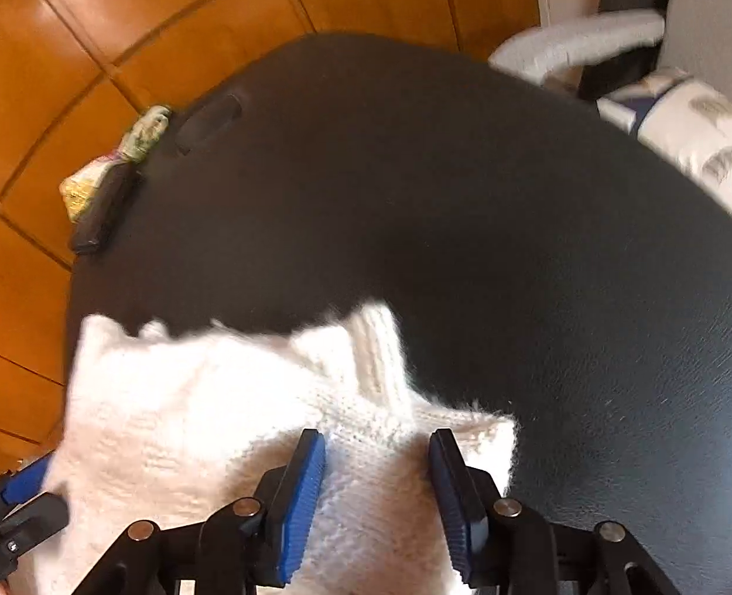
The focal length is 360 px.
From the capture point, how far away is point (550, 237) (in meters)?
0.165

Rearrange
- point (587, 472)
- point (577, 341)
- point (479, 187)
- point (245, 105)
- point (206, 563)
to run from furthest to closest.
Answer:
point (245, 105), point (479, 187), point (577, 341), point (587, 472), point (206, 563)

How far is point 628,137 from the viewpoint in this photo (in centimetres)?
18.7

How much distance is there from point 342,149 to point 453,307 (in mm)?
159

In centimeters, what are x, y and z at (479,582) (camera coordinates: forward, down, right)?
(5.5, 5.9, 2.4)

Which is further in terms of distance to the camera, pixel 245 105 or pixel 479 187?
pixel 245 105

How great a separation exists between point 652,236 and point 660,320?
0.170 ft

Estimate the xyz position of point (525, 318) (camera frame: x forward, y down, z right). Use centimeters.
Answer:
(14.8, 0.8, 7.0)

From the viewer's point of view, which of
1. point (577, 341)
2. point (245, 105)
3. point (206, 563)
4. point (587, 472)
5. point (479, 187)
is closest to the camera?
point (206, 563)

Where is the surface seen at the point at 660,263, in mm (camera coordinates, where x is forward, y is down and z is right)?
(137, -23, 149)

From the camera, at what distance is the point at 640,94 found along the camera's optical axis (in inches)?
12.59

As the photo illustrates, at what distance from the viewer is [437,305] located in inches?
6.47

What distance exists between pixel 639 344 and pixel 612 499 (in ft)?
0.223

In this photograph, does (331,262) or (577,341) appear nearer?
(577,341)

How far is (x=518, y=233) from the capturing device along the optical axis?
172mm

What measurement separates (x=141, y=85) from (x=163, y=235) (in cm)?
41.6

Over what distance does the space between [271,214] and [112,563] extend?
0.226 meters

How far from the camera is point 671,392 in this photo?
0.107 meters

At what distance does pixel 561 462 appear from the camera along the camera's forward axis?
0.111 metres

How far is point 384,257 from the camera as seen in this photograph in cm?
18.9

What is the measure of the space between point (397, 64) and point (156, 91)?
0.446 meters

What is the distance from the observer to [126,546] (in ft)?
0.162

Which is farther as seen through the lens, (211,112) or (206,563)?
(211,112)
